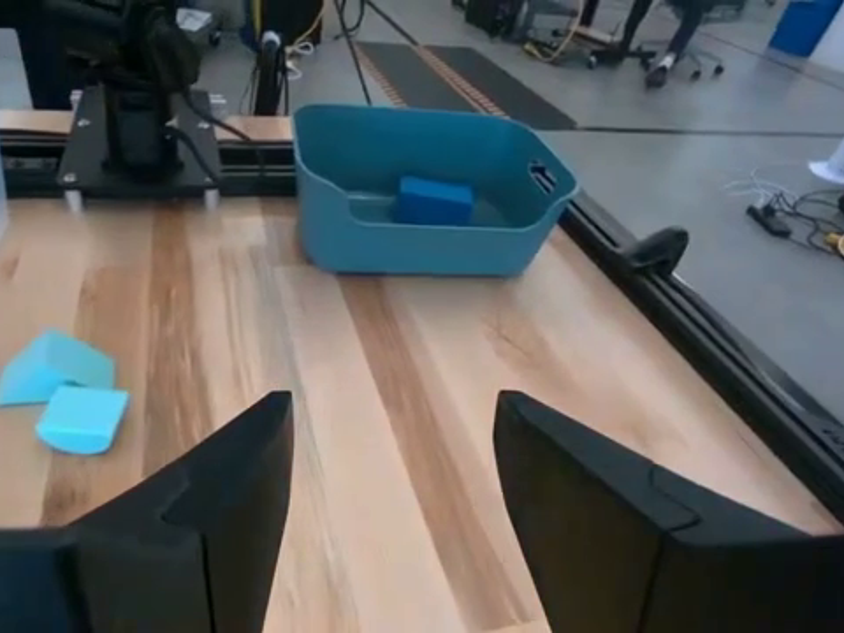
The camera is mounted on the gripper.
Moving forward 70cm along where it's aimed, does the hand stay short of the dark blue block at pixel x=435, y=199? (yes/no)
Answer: No
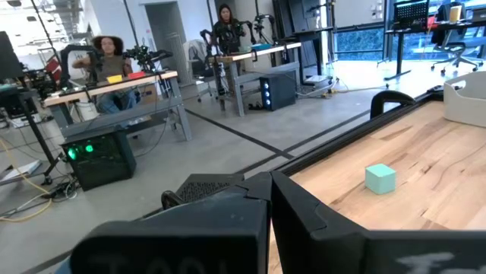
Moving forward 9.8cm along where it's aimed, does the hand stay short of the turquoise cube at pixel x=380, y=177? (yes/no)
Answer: Yes
